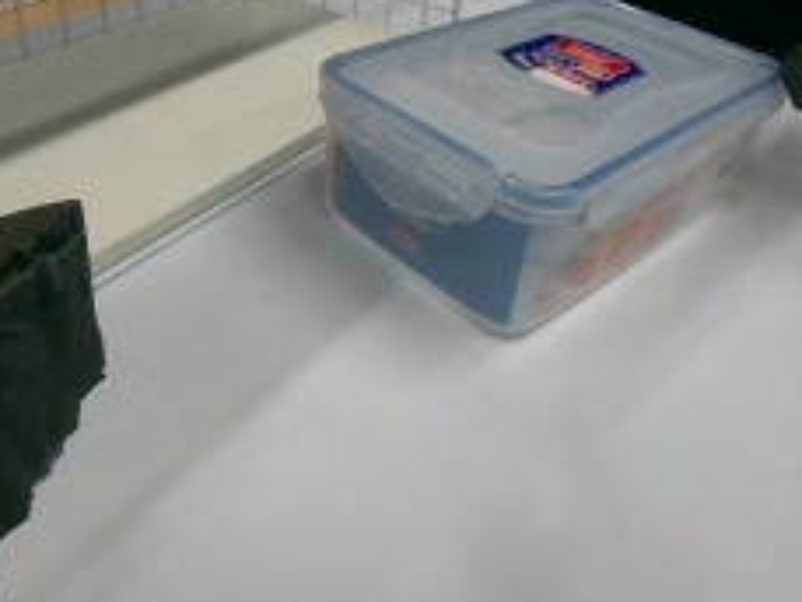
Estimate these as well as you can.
<question>Teleop here, how wide is the box so I can set the jaws? No need to be exact.</question>
<answer>20 cm</answer>
<question>Depth reading at the box? No need to be exact.</question>
<answer>26 cm</answer>
